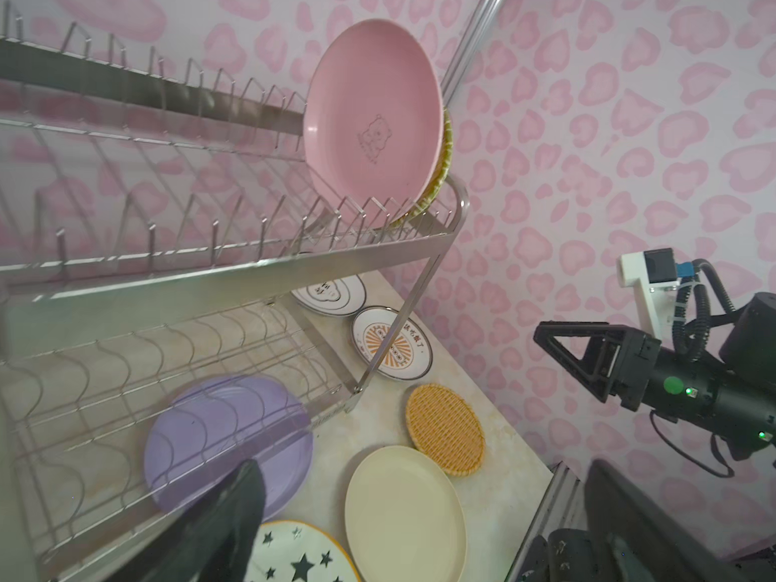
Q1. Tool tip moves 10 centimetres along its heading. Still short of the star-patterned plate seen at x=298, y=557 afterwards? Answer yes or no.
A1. Yes

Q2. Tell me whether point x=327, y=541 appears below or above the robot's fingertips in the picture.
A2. Below

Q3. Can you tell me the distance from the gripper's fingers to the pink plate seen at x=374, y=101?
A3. 38.2 centimetres

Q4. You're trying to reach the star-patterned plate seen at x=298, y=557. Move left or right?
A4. Left

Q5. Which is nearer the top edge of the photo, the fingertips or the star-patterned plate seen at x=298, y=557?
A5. The fingertips

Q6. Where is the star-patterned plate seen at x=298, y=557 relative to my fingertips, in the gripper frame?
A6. 14.3 centimetres to the left, then 36.4 centimetres down, then 16.5 centimetres forward

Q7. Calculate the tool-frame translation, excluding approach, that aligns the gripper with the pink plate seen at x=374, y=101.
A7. 4.6 centimetres to the left, then 9.2 centimetres up

